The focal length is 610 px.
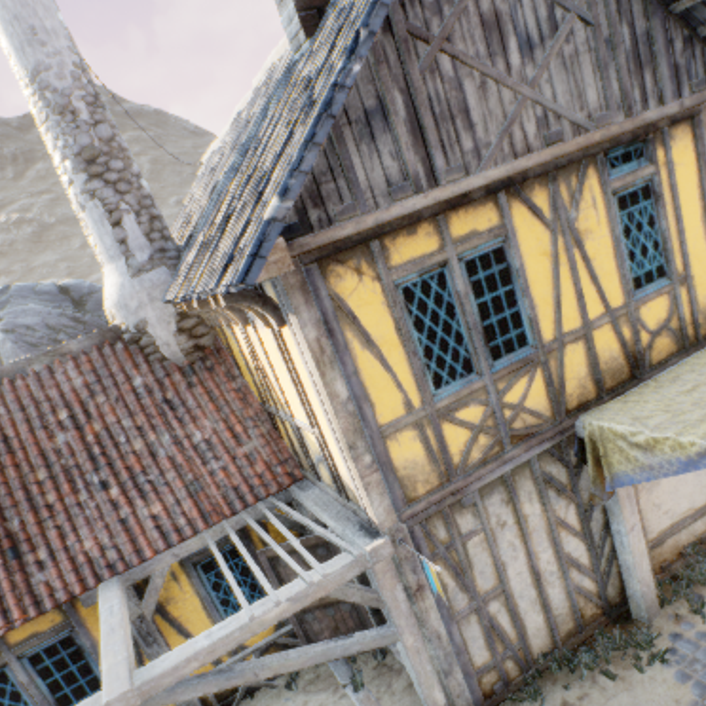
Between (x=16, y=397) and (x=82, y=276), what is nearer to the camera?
(x=16, y=397)

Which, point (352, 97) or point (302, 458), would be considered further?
point (302, 458)

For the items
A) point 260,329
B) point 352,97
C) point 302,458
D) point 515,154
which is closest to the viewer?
point 352,97

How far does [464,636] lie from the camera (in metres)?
6.79

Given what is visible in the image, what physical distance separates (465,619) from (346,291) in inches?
160

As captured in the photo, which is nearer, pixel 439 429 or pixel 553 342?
pixel 439 429

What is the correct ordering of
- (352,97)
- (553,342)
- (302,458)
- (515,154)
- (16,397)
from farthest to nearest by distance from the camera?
1. (16,397)
2. (302,458)
3. (553,342)
4. (515,154)
5. (352,97)

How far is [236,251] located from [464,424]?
296cm

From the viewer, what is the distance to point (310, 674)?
8886 mm

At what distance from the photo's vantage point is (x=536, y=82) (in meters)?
6.42

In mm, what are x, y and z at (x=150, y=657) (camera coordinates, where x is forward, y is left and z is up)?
(8092, 2802, -4256)

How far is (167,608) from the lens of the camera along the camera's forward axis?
848 centimetres

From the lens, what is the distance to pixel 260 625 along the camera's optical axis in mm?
5817

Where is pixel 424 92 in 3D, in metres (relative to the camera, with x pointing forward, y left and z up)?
(5.94, -0.68, 2.33)

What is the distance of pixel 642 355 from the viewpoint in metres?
7.54

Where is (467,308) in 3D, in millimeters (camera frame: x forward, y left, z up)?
(6524, -1237, 432)

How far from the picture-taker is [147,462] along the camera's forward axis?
892cm

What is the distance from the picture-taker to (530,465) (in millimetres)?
7039

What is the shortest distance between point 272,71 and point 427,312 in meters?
6.41

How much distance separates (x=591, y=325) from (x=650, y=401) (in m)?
1.14

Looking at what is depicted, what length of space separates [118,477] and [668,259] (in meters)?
7.99

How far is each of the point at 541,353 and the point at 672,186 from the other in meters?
2.74

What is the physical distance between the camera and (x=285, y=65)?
8902 mm
